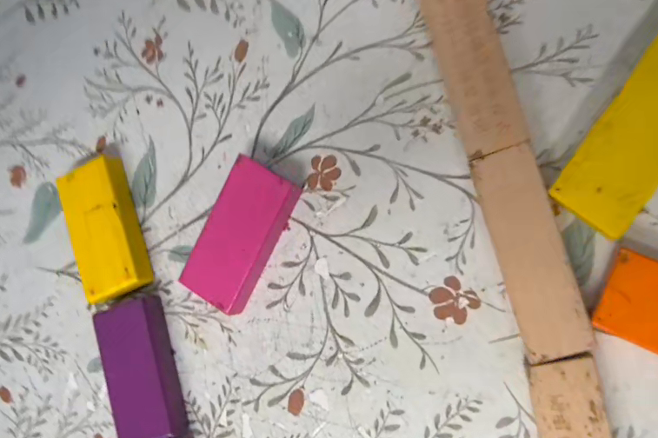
### If the purple wooden block at (137, 360) slides right in the image, does the sideways gap between it and the slanted magenta block at (259, 197) get smaller?
yes

### After the slanted magenta block at (259, 197) and the purple wooden block at (137, 360) trade places, the slanted magenta block at (259, 197) ends up on which side of where it started in the image, left or right?
left

